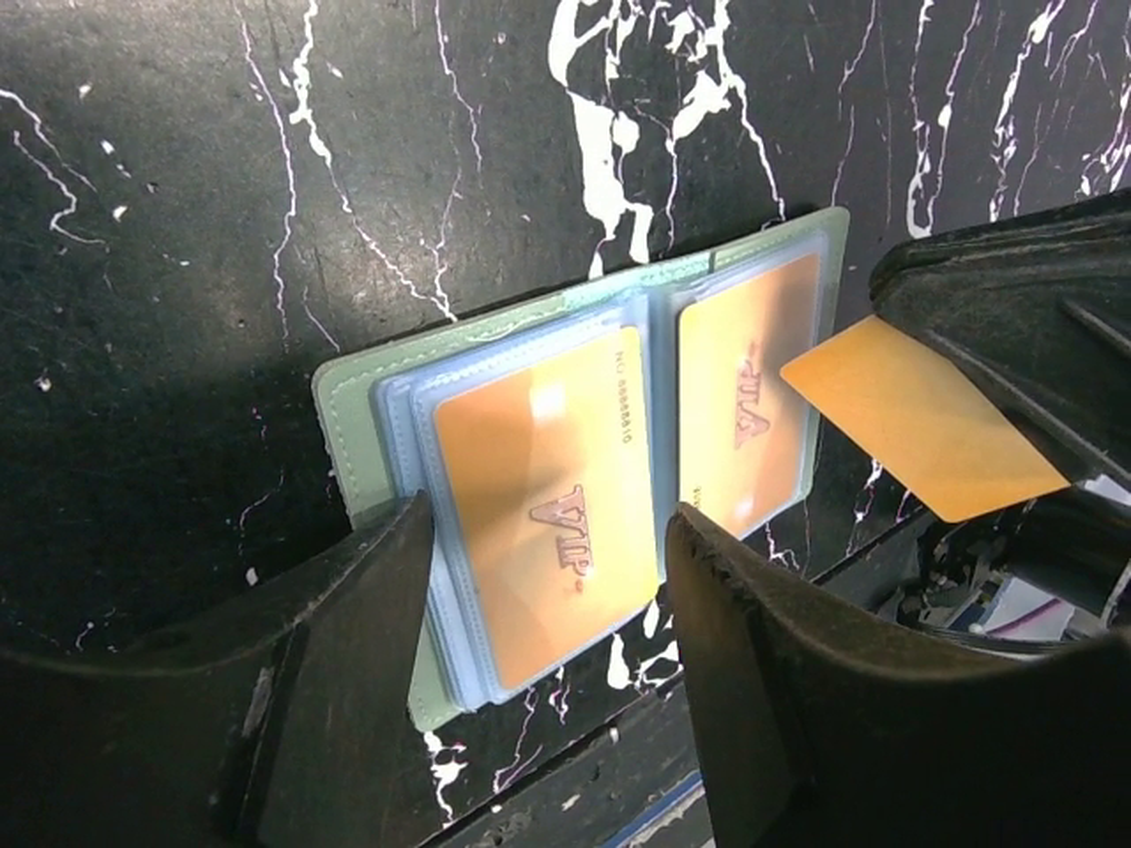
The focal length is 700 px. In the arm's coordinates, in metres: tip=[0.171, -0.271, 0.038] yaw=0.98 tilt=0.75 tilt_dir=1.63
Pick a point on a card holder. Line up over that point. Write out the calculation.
Card holder: at (508, 626)
Where the gripper would land: (510, 491)
Offset right in the image ≈ -0.003 m
Offset up in the image ≈ -0.038 m
Image right, in the arm's axes = (cos(yaw), sin(yaw)) = (cos(0.98), sin(0.98)) = (0.557, 0.830)
Image up, in the arm's axes = (-sin(yaw), cos(yaw)) = (-0.830, 0.557)
Move = offset right · image right + offset up · image up = -0.003 · (0.557, 0.830) + (-0.038) · (-0.830, 0.557) = (0.030, -0.024) m
Target = tip + move = (0.171, -0.271) + (0.030, -0.024) = (0.201, -0.295) m
Length of the move = √(0.030² + (-0.024)²) = 0.038 m
Lined up before moving (within 0.02 m)? 0.038 ≥ 0.02, so no
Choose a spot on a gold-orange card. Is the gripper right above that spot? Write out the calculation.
Gold-orange card: at (543, 446)
Where the gripper would land: (510, 491)
Offset right in the image ≈ 0.009 m
Offset up in the image ≈ 0.008 m
Image right, in the arm's axes = (cos(yaw), sin(yaw)) = (cos(0.98), sin(0.98)) = (0.557, 0.830)
Image up, in the arm's axes = (-sin(yaw), cos(yaw)) = (-0.830, 0.557)
Move = offset right · image right + offset up · image up = 0.009 · (0.557, 0.830) + 0.008 · (-0.830, 0.557) = (-0.002, 0.012) m
Target = tip + move = (0.171, -0.271) + (-0.002, 0.012) = (0.169, -0.259) m
Length of the move = √((-0.002)² + 0.012²) = 0.012 m
Lined up (within 0.02 m)? 0.012 < 0.02, so yes
